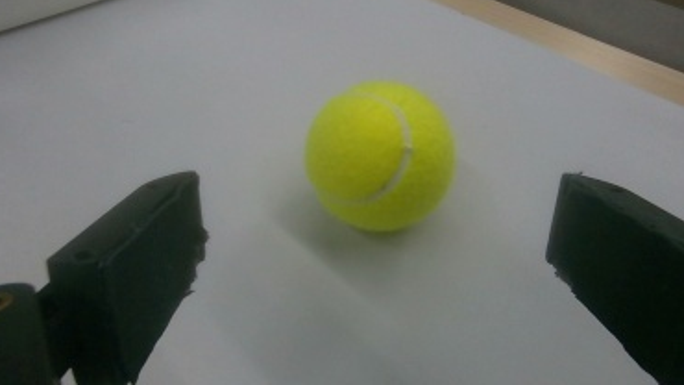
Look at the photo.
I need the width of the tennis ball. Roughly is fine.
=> Around 6 centimeters
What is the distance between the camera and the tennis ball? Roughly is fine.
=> Around 15 centimeters
